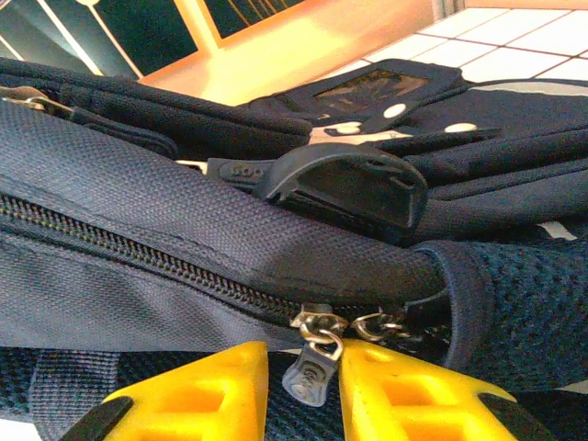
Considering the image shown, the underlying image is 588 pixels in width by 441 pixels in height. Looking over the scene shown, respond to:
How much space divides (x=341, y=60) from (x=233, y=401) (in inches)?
27.23

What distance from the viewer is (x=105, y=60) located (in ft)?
1.927

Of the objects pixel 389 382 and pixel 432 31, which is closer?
pixel 389 382

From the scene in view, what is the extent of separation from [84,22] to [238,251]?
0.646 m

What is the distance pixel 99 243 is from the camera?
0.294 feet

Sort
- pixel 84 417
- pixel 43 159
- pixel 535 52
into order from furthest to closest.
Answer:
pixel 535 52
pixel 43 159
pixel 84 417

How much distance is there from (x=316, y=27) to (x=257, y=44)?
0.351ft

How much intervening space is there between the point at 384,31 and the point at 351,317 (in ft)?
2.253

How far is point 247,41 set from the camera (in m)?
0.617

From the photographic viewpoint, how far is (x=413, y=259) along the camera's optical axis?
3.74 inches

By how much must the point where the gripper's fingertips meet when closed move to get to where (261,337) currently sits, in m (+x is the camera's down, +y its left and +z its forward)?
(-0.004, 0.011, 0.004)

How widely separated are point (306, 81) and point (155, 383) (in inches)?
26.36

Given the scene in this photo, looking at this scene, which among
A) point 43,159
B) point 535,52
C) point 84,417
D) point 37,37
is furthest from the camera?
point 37,37

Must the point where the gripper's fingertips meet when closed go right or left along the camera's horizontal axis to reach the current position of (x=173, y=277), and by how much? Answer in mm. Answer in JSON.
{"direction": "left", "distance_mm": 33}

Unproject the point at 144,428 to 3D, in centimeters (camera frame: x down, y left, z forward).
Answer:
(3.3, 2.4, 5.7)

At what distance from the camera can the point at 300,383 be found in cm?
9.1

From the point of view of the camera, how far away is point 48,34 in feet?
1.817

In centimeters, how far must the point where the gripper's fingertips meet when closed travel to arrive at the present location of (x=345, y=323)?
1.4

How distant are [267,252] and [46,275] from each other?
2.29 inches

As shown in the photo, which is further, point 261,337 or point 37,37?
point 37,37

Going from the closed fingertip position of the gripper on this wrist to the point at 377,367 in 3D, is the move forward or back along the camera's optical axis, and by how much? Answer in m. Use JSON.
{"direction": "back", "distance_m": 0.020}

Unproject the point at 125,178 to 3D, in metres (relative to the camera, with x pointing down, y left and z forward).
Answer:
(-0.011, 0.040, 0.085)

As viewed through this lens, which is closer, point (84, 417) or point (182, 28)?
point (84, 417)

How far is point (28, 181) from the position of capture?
0.083 meters

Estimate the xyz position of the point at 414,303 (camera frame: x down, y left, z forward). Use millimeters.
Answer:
(21, -31, 94)

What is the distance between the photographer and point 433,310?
95mm

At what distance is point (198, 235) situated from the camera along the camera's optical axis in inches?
3.47
